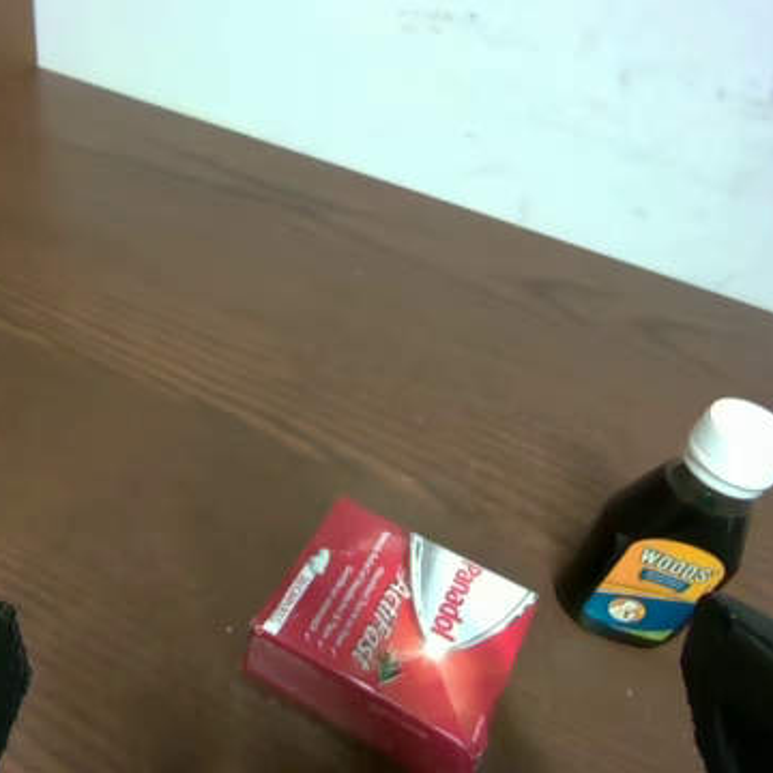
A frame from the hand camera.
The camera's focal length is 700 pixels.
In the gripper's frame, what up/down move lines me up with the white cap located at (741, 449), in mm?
Go 48 millimeters down.
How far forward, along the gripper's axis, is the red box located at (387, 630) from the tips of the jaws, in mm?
It's 109 millimeters.
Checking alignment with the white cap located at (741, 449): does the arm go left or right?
Right.
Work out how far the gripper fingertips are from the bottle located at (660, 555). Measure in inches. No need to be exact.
Around 8 inches, I'd say.
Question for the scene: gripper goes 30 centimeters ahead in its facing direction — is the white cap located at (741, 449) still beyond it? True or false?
False
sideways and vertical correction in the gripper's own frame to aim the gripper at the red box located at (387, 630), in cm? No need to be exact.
You'd move 2 centimeters to the right and 11 centimeters down.
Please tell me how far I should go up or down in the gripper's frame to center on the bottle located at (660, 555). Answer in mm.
The up/down move of the end effector in its own frame that lines it up with the bottle located at (660, 555) is 98 millimeters down.
